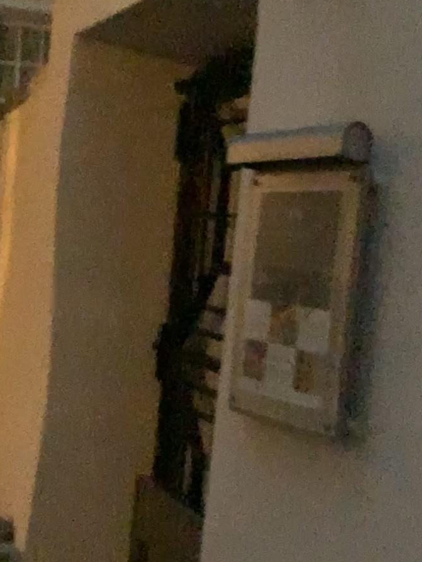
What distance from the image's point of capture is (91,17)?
3373mm

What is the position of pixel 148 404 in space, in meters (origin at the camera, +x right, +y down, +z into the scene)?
(-0.22, 0.44, 3.68)

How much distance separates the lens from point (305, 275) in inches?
77.6

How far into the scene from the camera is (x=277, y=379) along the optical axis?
202 cm

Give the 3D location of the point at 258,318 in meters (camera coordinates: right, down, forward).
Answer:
(0.10, 0.08, 2.11)

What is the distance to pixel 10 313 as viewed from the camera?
4325mm

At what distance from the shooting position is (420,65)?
1812 millimetres

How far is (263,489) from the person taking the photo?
6.93 ft

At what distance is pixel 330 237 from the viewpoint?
1.91 metres

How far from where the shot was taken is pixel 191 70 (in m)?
3.62

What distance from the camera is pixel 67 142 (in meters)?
3.54
